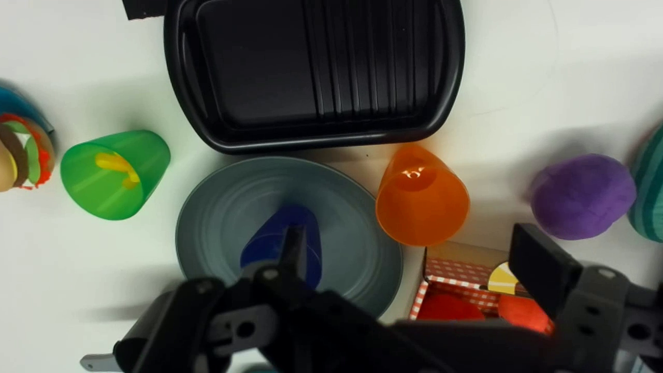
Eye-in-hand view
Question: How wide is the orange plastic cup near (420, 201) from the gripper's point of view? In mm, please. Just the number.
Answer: 81

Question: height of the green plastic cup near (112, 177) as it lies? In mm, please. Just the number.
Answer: 79

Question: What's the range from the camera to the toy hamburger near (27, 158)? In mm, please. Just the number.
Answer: 382

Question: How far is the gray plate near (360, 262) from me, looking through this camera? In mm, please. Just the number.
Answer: 447

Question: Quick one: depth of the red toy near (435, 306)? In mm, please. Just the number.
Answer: 409

